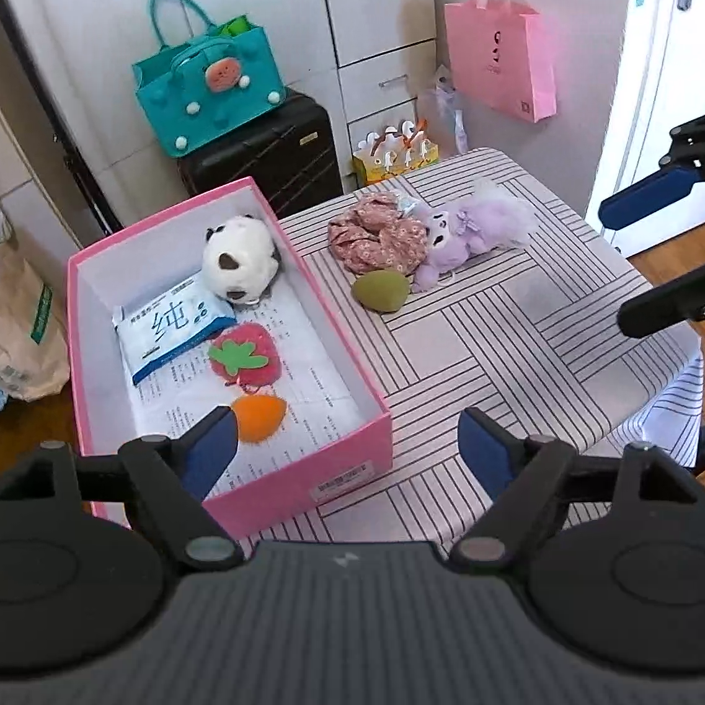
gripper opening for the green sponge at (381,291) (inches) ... 2.2
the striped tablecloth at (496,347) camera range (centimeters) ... 41.1
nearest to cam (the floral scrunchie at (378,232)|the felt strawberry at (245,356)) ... felt strawberry
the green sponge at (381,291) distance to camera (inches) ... 17.0
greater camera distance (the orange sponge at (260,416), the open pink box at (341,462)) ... orange sponge
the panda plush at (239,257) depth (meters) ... 0.411
